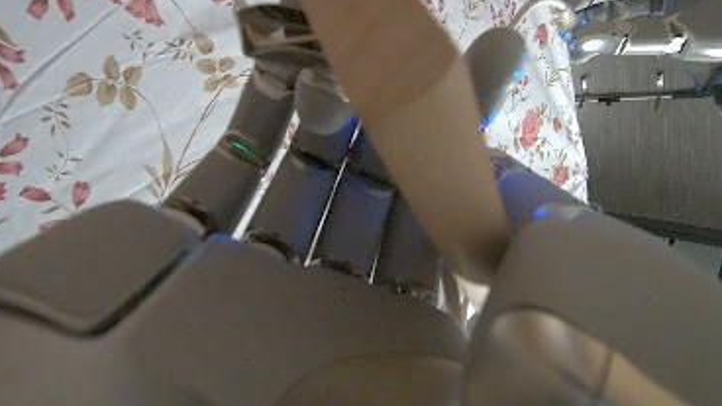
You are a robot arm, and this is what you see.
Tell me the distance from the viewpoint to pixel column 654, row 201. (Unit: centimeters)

About 203.0 cm.

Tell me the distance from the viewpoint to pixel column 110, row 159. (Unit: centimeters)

About 44.8 cm.

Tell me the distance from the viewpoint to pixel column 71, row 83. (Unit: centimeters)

About 41.4 cm.

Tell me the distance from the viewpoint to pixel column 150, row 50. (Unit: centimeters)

About 45.3 cm.

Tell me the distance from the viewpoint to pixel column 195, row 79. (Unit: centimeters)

About 48.8 cm.

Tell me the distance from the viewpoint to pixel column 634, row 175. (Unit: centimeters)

About 203.3 cm.

